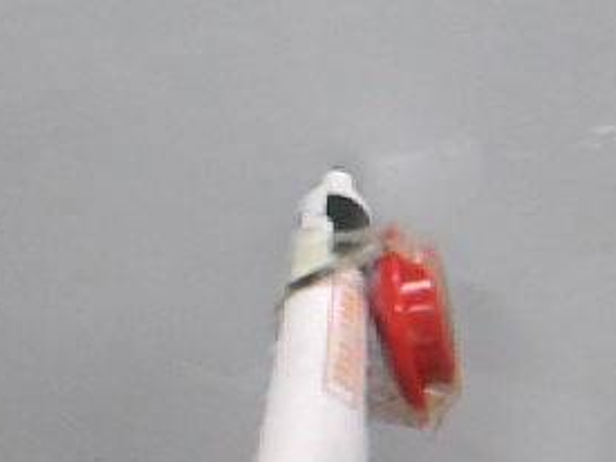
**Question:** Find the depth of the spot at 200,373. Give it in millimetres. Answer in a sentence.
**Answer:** The camera sees the spot at 200,373 at a depth of 273 millimetres.

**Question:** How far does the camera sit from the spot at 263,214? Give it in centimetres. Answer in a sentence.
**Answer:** In camera coordinates, the spot at 263,214 has a depth of 24.8 centimetres.

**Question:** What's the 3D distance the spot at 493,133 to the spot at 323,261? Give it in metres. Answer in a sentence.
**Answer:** In the real scene, the spot at 493,133 and the spot at 323,261 are separated by 0.059 metres, point to point.

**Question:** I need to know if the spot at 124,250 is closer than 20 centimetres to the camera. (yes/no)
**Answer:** no

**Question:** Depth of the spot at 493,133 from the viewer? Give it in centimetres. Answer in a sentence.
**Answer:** From the viewpoint of this photo, the spot at 493,133 is 20.9 centimetres away.

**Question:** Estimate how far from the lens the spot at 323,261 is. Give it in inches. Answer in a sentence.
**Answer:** From where the picture was taken, the spot at 323,261 is about 6.5 inches away.

